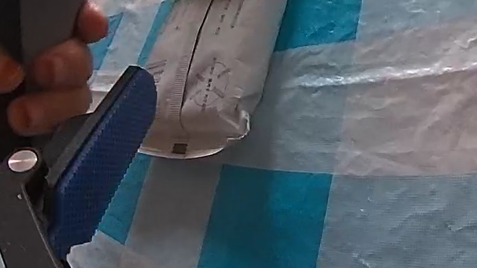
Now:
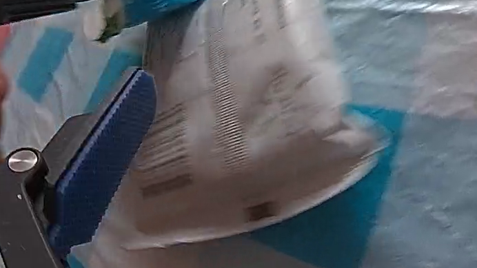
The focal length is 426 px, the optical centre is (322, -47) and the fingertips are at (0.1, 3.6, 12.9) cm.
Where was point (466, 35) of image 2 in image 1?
[378, 101]
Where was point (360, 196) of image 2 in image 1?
[301, 249]
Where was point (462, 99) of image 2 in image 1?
[377, 159]
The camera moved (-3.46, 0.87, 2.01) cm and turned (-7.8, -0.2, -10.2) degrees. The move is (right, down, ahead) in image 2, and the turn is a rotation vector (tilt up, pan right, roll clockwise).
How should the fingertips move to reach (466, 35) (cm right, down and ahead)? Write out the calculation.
Same point in image 1: (378, 101)
Lens distortion: small
Corrected for the turn = (378, 101) rotated by (7.8, 0.2, 10.2) degrees = (356, 46)
Shift in x = 356 − 466 = -110 px
Pixels from centre = 356 − 322 = 34 px
Depth = (focal length × move right − pixels from centre × move ahead) / shift = (426 × (-3.46) − 34 × 2.01) / (-110) = (-1473.96 − 68.34) / (-110) = -1542.3 / (-110) = 14.0 cm
Right of the camera ≈ 5.0 cm
Down from the camera ≈ 2.8 cm
Offset = (right, down, depth) − fingertips = (5.0, 2.8, 14.0) − (0.1, 3.6, 12.9) = (4.9, -0.8, 1.1) cm
If I closed now, would that point be between the fingertips? maybe
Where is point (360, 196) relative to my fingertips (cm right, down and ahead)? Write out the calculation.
Same point in image 1: (301, 249)
Lens distortion: too large to triangulate
Depth by eye ≈ 11.3 cm
Right of the camera ≈ 1.1 cm
Down from the camera ≈ 7.3 cm
Offset = (right, down, depth) − fingertips = (1.1, 7.3, 11.3) − (0.1, 3.6, 12.9) = (1.0, 3.7, -1.6) cm
If I closed now, would that point be between the fingertips? no
